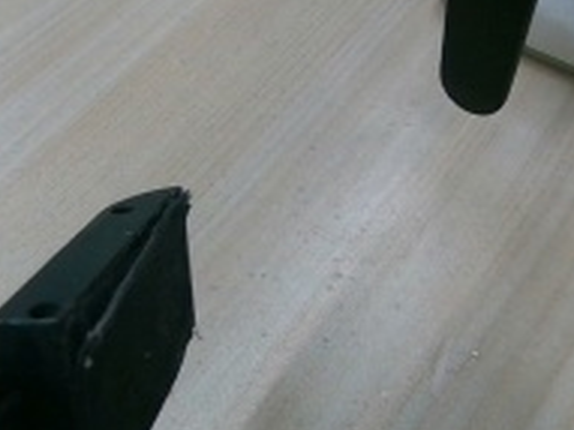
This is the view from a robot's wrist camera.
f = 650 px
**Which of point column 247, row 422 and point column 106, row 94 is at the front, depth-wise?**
point column 247, row 422

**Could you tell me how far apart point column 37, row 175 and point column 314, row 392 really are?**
0.087 m

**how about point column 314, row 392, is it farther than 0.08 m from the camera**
yes

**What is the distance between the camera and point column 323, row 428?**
0.128 m

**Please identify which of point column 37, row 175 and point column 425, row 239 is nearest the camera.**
point column 425, row 239

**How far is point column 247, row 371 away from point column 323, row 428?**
0.019 m

